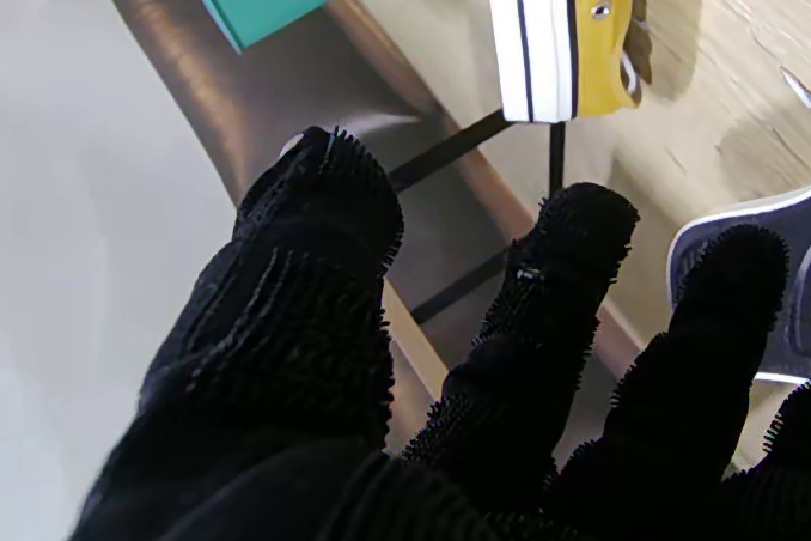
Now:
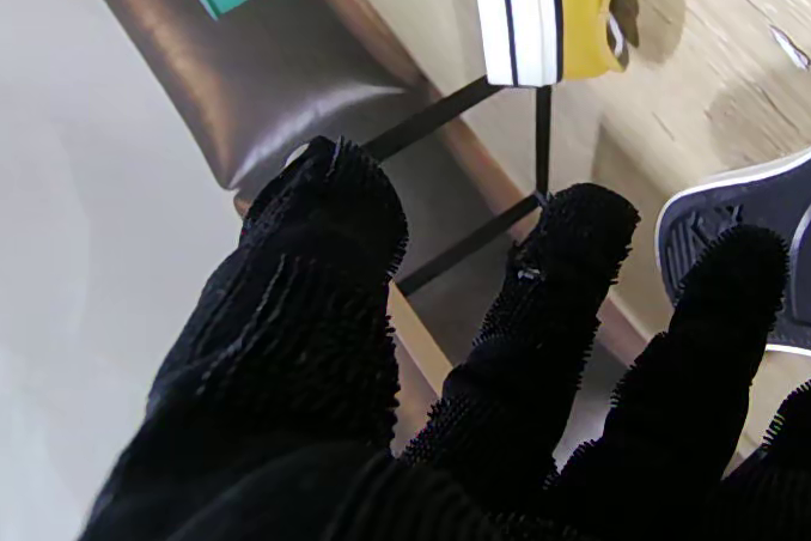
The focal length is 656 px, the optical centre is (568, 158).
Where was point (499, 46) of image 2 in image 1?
[515, 82]
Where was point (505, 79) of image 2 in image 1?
[521, 115]
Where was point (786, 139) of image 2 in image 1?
[795, 175]
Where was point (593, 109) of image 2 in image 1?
[607, 143]
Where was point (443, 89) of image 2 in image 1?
[459, 120]
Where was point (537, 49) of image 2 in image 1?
[552, 86]
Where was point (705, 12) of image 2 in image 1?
[716, 52]
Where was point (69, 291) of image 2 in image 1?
[90, 315]
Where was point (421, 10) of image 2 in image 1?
[438, 40]
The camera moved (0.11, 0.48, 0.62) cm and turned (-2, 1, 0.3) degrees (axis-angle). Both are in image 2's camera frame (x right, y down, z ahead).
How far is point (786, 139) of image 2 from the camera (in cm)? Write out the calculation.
Match in image 1: (795, 175)
Lens distortion: small
Corrected for the turn = (795, 175) rotated by (2, -1, -0.3) degrees = (782, 151)
Parallax in y = 151 - 139 = 12 px
Pixels from centre = 151 - 158 = -7 px
Depth = (focal length * move down - pixels from centre * move ahead) / parallax = (656 * 0.48 - (-7) * 0.62) / 12 = (314.88 - (-4.34)) / 12 = 319.22 / 12 = 26.6 cm
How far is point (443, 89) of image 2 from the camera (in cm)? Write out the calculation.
Match in image 1: (459, 120)
Lens distortion: small
Corrected for the turn = (459, 120) rotated by (2, -1, -0.3) degrees = (447, 97)
Parallax in y = 97 - 89 = 8 px, too small to triangulate
Depth: about 63.2 cm
